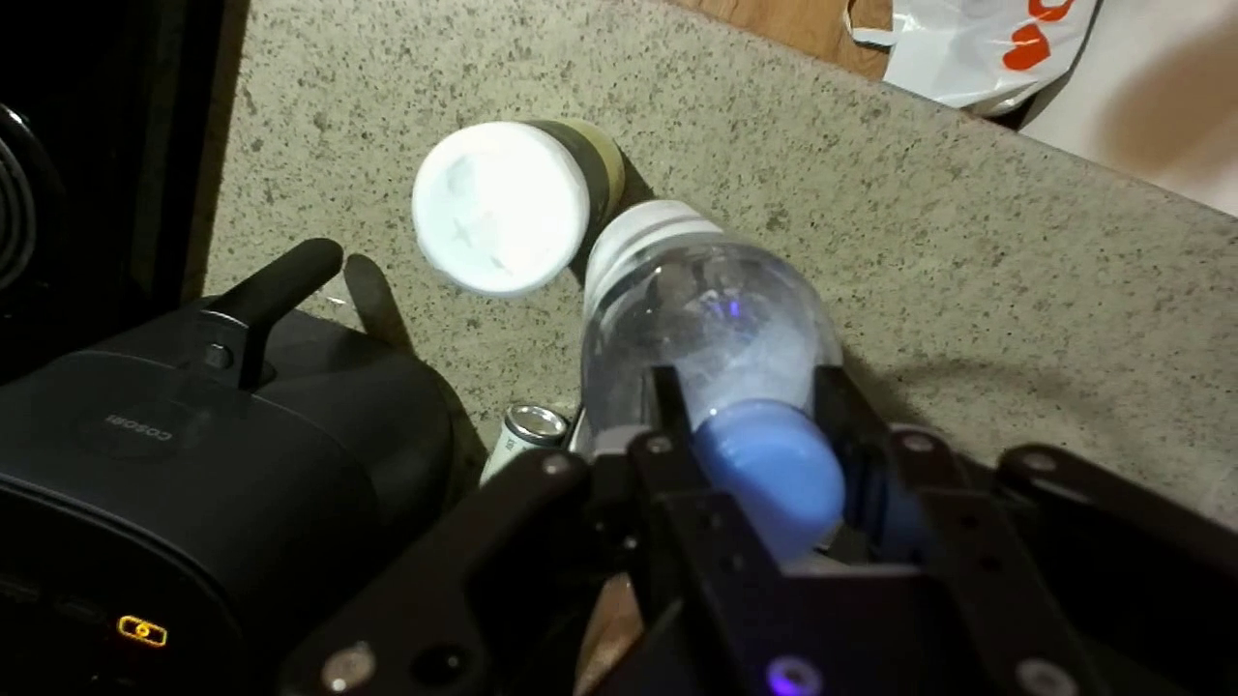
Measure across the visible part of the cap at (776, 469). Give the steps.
True size ≈ 3.2 cm
Opposite edges: (726, 408), (827, 531)
Size in the image = √((827 − 726)² + (531 − 408)²) = 159 px
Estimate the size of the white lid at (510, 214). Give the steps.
True size ≈ 8.3 cm
Opposite edges: (428, 154), (570, 258)
Size in the image = √((570 − 428)² + (258 − 154)²) = 176 px
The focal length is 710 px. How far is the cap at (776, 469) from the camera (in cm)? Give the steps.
Distance = focal length × true size / size in the image = 710 × 3.2 / 159 = 14.3 cm
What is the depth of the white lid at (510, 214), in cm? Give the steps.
Distance = focal length × true size / size in the image = 710 × 8.3 / 176 = 33.5 cm
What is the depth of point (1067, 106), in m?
1.060
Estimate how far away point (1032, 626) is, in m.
0.076
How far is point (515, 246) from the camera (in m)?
0.343
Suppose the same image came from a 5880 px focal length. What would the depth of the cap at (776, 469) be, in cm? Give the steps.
Distance = focal length × true size / size in the image = 5880 × 3.2 / 159 = 118.3 cm
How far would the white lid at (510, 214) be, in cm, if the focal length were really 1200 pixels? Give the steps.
Distance = focal length × true size / size in the image = 1200 × 8.3 / 176 = 56.6 cm
